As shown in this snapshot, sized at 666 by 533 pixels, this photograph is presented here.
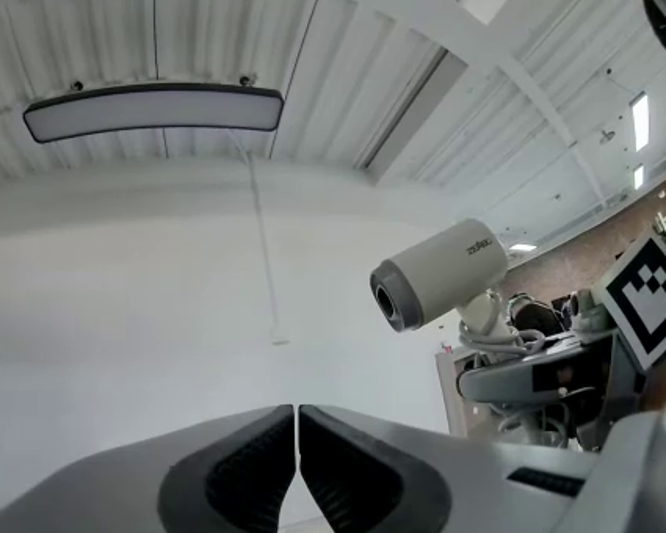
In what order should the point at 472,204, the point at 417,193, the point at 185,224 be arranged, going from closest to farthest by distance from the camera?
the point at 185,224
the point at 417,193
the point at 472,204

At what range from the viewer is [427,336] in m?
1.462

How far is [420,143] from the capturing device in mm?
1642

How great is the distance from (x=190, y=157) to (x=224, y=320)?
1132 millimetres

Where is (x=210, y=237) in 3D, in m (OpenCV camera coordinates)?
(-0.647, -0.166, 1.158)

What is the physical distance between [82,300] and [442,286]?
1382 mm

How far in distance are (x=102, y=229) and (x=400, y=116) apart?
2.049 metres

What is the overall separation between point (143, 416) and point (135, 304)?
50.8cm

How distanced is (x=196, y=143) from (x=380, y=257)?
1420 millimetres

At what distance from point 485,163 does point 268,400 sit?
2.938m

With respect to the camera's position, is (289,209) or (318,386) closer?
(318,386)

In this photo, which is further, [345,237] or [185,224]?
[345,237]

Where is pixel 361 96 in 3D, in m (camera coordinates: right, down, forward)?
(0.208, -1.104, 1.390)

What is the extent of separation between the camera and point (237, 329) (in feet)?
3.324

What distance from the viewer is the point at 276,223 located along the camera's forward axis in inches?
53.75

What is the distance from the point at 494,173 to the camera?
8.213 ft

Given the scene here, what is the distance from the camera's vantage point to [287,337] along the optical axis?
3.598 feet

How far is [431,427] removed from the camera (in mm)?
1197

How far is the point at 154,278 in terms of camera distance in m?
0.945

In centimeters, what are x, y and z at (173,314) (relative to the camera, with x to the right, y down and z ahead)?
(-72.9, 21.2, 91.7)

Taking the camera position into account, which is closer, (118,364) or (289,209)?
(118,364)

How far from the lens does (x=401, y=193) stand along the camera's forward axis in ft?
6.695

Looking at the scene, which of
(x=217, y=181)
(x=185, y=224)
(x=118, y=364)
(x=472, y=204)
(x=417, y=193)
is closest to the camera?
(x=118, y=364)
